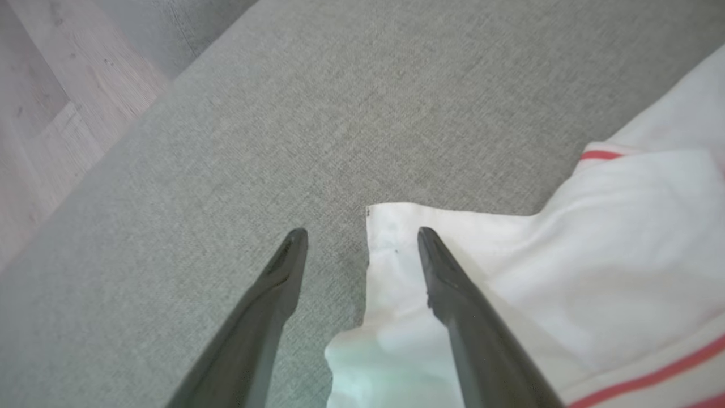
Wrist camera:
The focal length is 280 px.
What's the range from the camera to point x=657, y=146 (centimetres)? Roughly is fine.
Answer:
10 centimetres
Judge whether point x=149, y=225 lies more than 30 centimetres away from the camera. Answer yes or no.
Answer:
no
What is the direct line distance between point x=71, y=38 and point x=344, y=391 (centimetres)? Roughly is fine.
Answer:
120 centimetres
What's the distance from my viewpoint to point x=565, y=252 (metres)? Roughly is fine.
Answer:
0.09 metres
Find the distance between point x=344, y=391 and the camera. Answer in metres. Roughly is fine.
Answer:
0.11 metres
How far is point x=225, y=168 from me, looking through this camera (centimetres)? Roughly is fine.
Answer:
14 centimetres
